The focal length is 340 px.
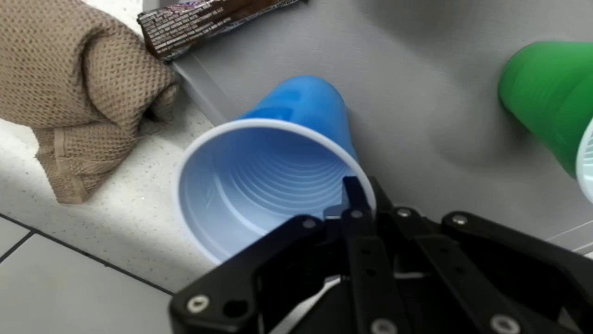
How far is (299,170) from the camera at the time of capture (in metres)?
0.223

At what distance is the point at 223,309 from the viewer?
82 millimetres

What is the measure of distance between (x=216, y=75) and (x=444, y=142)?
202mm

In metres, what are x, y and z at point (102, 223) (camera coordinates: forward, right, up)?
(0.360, -0.210, -0.065)

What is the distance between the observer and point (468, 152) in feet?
0.971

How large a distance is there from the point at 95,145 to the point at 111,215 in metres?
0.098

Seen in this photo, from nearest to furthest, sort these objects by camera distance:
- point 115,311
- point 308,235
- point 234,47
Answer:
point 308,235
point 234,47
point 115,311

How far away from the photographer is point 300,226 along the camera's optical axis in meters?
0.117

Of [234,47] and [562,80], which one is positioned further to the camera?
[234,47]

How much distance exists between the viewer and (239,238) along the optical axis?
7.23 inches

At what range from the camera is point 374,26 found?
254mm

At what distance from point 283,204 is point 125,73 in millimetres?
139

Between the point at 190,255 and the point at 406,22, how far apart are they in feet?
1.027

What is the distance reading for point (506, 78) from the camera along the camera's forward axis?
0.254 m

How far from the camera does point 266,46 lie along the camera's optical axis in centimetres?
26.5

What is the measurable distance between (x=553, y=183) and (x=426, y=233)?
0.267 meters

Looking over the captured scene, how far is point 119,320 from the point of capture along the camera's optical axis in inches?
13.66

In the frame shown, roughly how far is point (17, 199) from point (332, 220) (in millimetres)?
379

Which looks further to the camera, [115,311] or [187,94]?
[115,311]

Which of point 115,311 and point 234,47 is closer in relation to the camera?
point 234,47

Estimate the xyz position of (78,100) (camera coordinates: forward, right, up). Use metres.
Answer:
(0.236, -0.154, 0.043)

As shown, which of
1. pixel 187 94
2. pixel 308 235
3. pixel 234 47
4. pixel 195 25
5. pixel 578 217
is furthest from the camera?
pixel 578 217

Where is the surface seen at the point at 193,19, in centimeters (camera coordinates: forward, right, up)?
(22.4, -7.0, 9.5)
